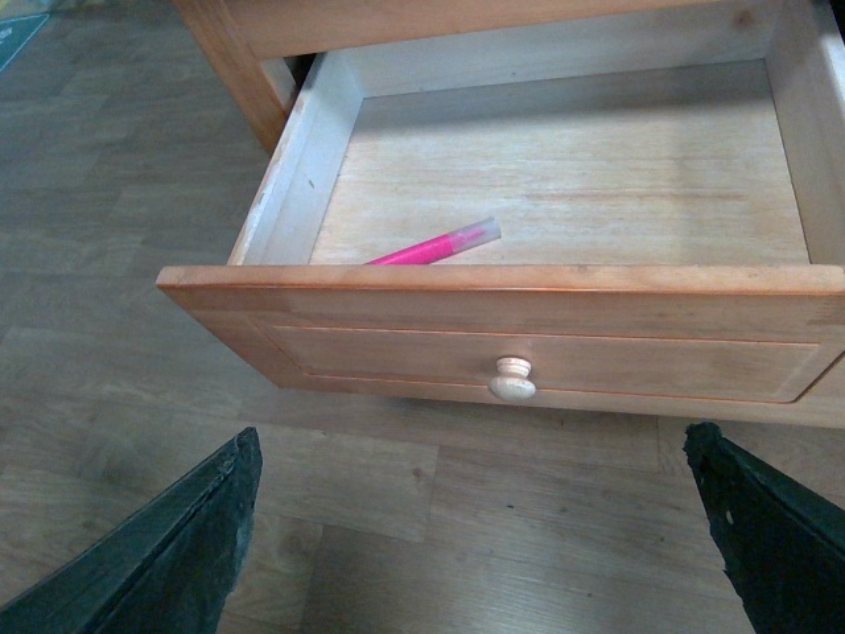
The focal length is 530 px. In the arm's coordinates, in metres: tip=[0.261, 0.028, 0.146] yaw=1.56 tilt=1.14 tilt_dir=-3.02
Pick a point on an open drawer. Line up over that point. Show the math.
Open drawer: pixel (528, 337)
Spot straight below the gripper: (562, 631)
Offset right in the picture ≈ 0.010 m, ignoring height (the point only appears left of the landing spot because of the viewpoint)
Offset up in the picture ≈ 0.102 m
Picture right, in the arm's axes = (cos(yaw), sin(yaw)) = (cos(1.56), sin(1.56)) = (0.011, 1.000)
Picture up, in the arm's axes = (-sin(yaw), cos(yaw)) = (-1.000, 0.011)
Move = offset right × picture right + offset up × picture up = 0.010 × (0.011, 1.000) + 0.102 × (-1.000, 0.011) = (-0.102, 0.011) m
Goal = tip + move = (0.261, 0.028) + (-0.102, 0.011) = (0.159, 0.039) m
Distance to move = √((-0.102)² + 0.011²) = 0.103 m
Lined up before moving (within 0.02 m)? 0.103 ≥ 0.02, so no
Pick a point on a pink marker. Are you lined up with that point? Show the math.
Pink marker: pixel (435, 246)
Spot straight below the gripper: (562, 631)
Offset right in the picture ≈ -0.047 m
Offset up in the picture ≈ 0.214 m
Picture right, in the arm's axes = (cos(yaw), sin(yaw)) = (cos(1.56), sin(1.56)) = (0.011, 1.000)
Picture up, in the arm's axes = (-sin(yaw), cos(yaw)) = (-1.000, 0.011)
Move = offset right × picture right + offset up × picture up = -0.047 × (0.011, 1.000) + 0.214 × (-1.000, 0.011) = (-0.215, -0.045) m
Goal = tip + move = (0.261, 0.028) + (-0.215, -0.045) = (0.046, -0.017) m
Distance to move = √((-0.215)² + (-0.045)²) = 0.220 m
Lined up (within 0.02 m)? 0.220 ≥ 0.02, so no
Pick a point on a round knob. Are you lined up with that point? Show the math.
Round knob: pixel (514, 378)
Spot straight below the gripper: (562, 631)
Offset right in the picture ≈ 0.000 m
Offset up in the picture ≈ 0.093 m
Picture right, in the arm's axes = (cos(yaw), sin(yaw)) = (cos(1.56), sin(1.56)) = (0.011, 1.000)
Picture up, in the arm's axes = (-sin(yaw), cos(yaw)) = (-1.000, 0.011)
Move = offset right × picture right + offset up × picture up = 0.000 × (0.011, 1.000) + 0.093 × (-1.000, 0.011) = (-0.093, 0.001) m
Goal = tip + move = (0.261, 0.028) + (-0.093, 0.001) = (0.168, 0.029) m
Distance to move = √((-0.093)² + 0.001²) = 0.093 m
Lined up (within 0.02 m)? 0.093 ≥ 0.02, so no
